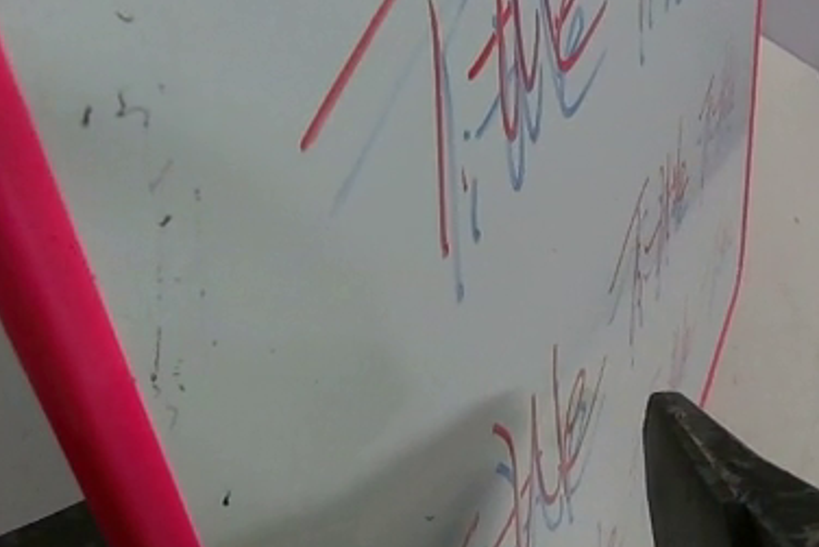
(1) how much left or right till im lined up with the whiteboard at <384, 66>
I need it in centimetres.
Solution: Looks like 0.9 cm left.
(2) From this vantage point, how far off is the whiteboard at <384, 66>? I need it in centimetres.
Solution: Estimated at 9.7 cm.
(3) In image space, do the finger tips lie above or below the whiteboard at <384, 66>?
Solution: In the photo, the finger tips are below the whiteboard at <384, 66>.
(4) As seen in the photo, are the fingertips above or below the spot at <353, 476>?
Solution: In the photo, the fingertips are above the spot at <353, 476>.
